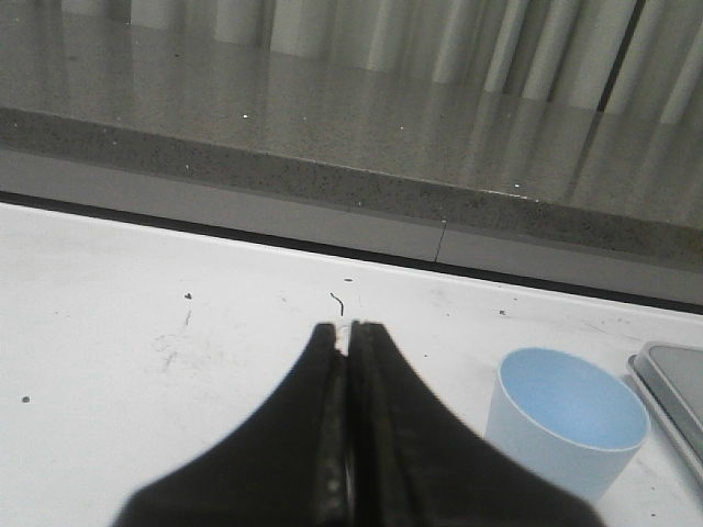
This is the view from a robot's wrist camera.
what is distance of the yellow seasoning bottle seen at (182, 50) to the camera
yellow seasoning bottle not found

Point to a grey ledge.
(331, 175)

